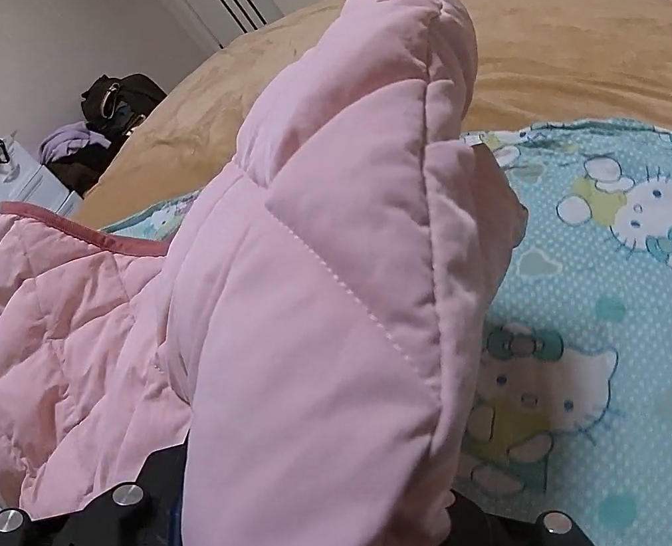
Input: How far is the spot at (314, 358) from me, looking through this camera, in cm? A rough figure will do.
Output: It's 7 cm away.
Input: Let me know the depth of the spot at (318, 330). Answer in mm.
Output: It's roughly 70 mm from the lens.
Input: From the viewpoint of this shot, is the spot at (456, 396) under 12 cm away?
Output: Yes.
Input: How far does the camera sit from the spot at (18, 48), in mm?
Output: Roughly 1552 mm.
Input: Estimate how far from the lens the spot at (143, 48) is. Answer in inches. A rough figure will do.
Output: About 96 in from the camera.
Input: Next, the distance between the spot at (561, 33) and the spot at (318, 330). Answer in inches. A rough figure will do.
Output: Straight line: 26 in.
